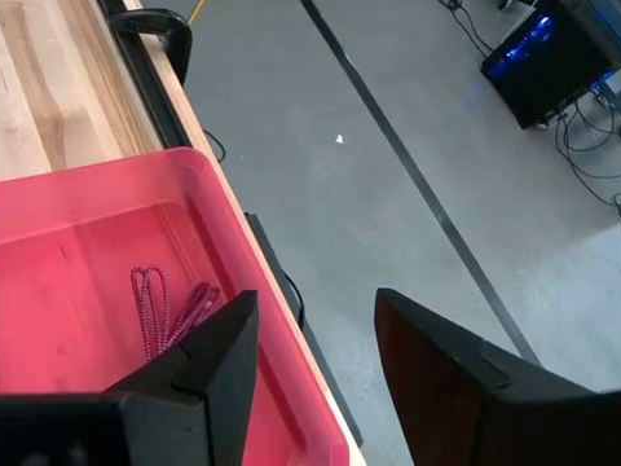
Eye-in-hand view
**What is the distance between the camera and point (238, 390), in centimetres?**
7.9

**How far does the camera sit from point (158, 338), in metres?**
0.309

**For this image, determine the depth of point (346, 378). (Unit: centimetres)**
132.1

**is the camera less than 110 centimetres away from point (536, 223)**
No

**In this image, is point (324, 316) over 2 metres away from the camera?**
No

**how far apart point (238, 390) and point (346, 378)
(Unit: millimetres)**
1318

